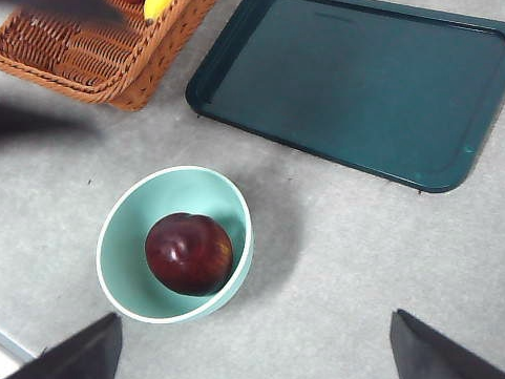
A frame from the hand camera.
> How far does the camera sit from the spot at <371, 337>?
About 32.2 centimeters.
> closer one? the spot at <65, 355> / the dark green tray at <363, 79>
Pretty sure it's the spot at <65, 355>.
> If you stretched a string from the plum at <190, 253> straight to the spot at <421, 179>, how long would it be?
Best guess: 18.0 centimeters.
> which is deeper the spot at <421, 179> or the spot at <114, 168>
The spot at <114, 168> is further.
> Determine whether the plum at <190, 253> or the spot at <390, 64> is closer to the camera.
The nearer one is the plum at <190, 253>.
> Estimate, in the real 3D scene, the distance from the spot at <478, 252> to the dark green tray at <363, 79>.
Straight line: 17.6 centimeters.
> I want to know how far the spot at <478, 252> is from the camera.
I'd say 32.7 centimeters.
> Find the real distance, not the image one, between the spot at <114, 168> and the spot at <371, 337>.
Close to 28.2 centimeters.
